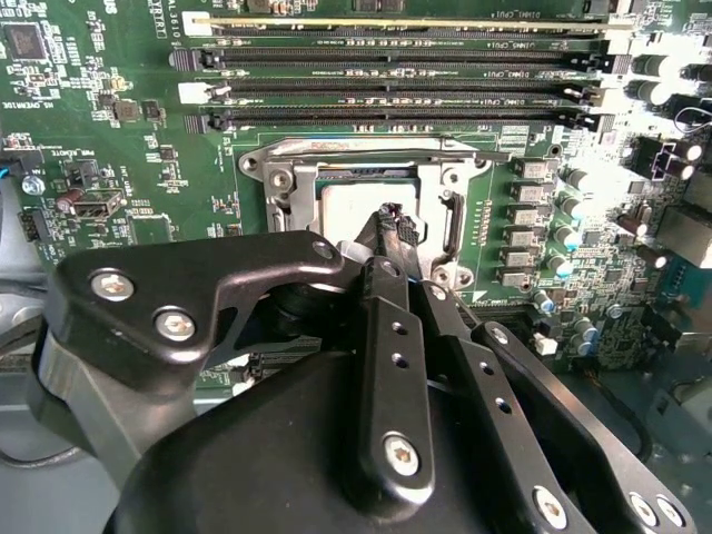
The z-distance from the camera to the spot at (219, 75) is 15.7 cm.
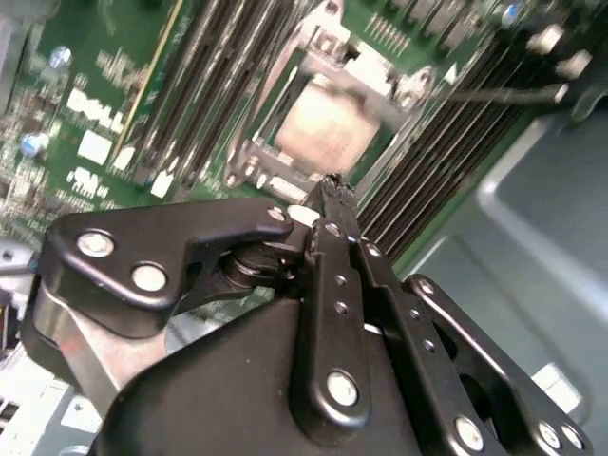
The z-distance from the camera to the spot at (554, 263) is 15.3 cm.
